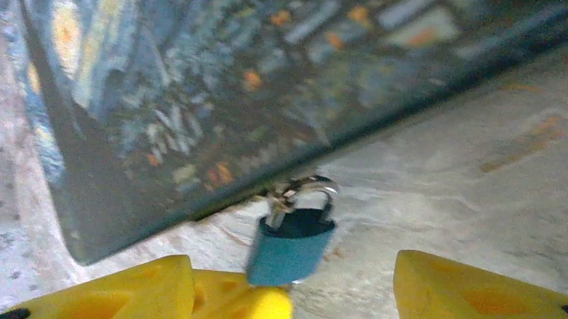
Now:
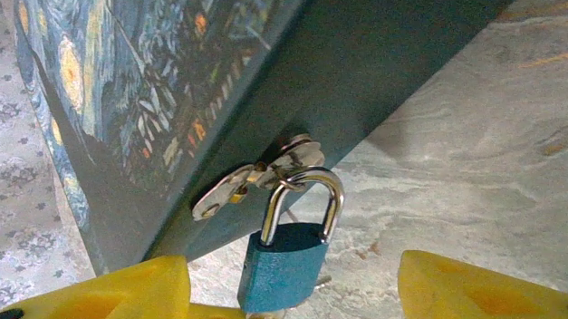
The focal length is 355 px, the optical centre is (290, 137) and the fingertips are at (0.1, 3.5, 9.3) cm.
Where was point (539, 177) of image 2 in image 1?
[479, 190]
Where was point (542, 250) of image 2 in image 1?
[480, 254]
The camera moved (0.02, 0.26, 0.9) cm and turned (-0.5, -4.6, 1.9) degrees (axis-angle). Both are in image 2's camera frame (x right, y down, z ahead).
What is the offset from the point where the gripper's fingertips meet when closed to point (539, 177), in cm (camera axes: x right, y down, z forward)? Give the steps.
Match in image 1: (479, 190)
Lens distortion: small, but there's too little parallax to triangulate reliably
Depth ≈ 9.0 cm
Right of the camera = (x − centre x) × depth / focal length = (539 − 290) × 9.0 / 355 = 6.3 cm
Down from the camera = (y − centre y) × depth / focal length = (177 − 137) × 9.0 / 355 = 1.0 cm
From the fingertips = (right, down, depth) − fingertips = (6.3, 1.0, 9.0) − (0.1, 3.5, 9.3) = (6.2, -2.5, -0.3) cm
Is that point where the fingertips would close? no
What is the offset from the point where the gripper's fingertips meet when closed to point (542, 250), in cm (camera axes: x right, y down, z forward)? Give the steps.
Match in image 1: (480, 254)
Lens distortion: small, but there's too little parallax to triangulate reliably
Depth ≈ 9.3 cm
Right of the camera = (x − centre x) × depth / focal length = (542 − 290) × 9.3 / 355 = 6.6 cm
Down from the camera = (y − centre y) × depth / focal length = (250 − 137) × 9.3 / 355 = 3.0 cm
From the fingertips = (right, down, depth) − fingertips = (6.6, 3.0, 9.3) − (0.1, 3.5, 9.3) = (6.5, -0.5, 0.0) cm
Is that point where the fingertips would close? no
